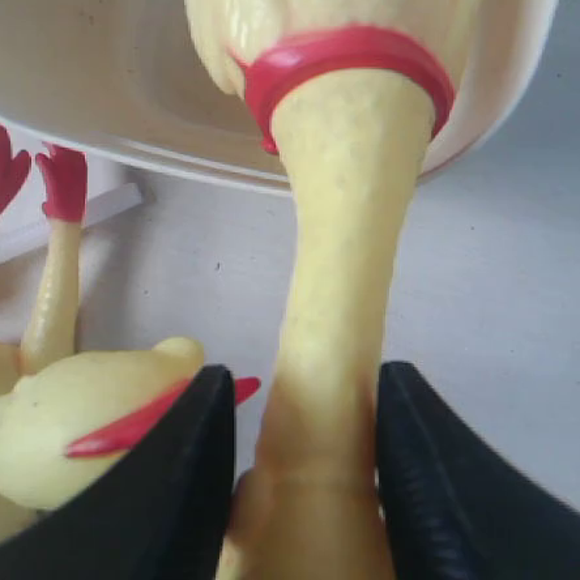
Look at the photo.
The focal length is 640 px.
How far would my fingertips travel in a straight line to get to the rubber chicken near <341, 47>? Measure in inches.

I'd put it at 2.7 in.

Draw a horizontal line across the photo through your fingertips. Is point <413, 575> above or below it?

Point <413, 575> appears below the fingertips in the photo.

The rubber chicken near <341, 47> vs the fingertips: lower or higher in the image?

In the image, the rubber chicken near <341, 47> appears higher than the fingertips.

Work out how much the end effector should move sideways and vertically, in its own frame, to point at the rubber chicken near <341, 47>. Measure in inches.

Move the gripper 0.3 in to the right and 2.5 in up.

